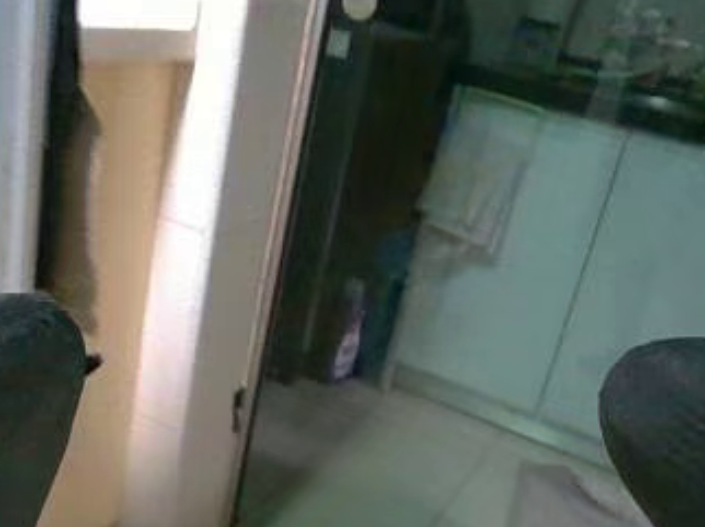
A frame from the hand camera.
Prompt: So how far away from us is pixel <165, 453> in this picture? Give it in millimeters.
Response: The camera is 1106 millimeters from pixel <165, 453>.

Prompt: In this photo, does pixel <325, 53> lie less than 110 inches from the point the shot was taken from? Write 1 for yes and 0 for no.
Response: 1

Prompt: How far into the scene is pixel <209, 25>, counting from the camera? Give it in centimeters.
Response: Approximately 97.9 centimeters.

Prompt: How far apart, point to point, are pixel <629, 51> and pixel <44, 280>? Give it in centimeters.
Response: ~77.4 centimeters

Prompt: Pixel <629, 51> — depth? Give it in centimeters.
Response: 102.0 centimeters, roughly.

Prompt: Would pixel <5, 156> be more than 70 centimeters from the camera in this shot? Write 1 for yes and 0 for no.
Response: 0

